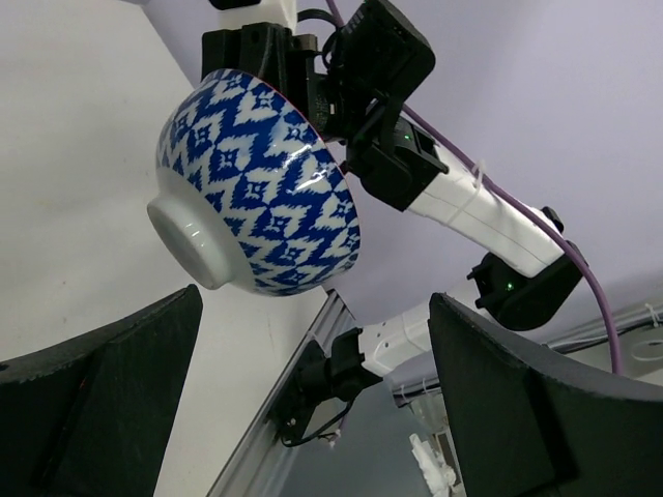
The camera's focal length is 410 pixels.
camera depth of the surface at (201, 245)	16.7 cm
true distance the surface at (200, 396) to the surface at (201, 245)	40.2 cm
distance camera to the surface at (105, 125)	57.3 cm
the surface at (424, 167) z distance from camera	35.0 cm
